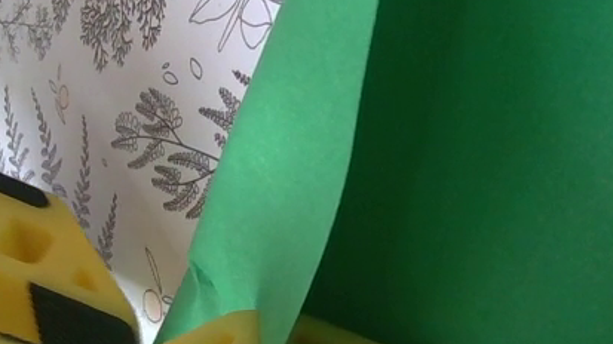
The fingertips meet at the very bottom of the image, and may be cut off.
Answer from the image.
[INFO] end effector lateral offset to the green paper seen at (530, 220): 31 mm right.
